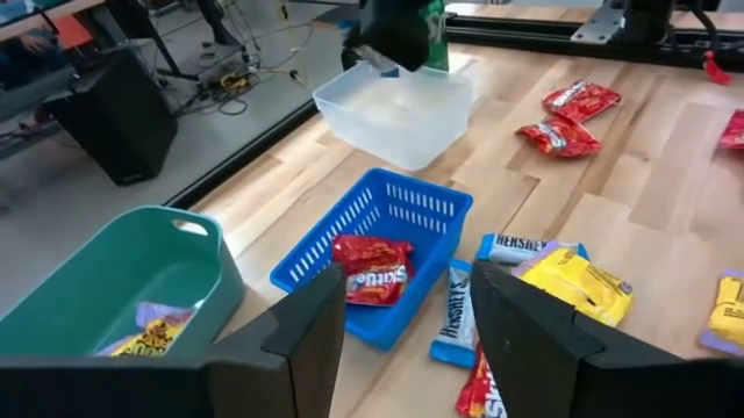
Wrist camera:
Told to pick the object farther left in the photo, which should the robot choose: the yellow pack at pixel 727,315 or the yellow packet at pixel 559,272?
Options: the yellow pack | the yellow packet
the yellow packet
In a horizontally flipped copy of this photo, is the yellow packet at pixel 559,272 to the left or right of the yellow pack?
Options: left | right
right
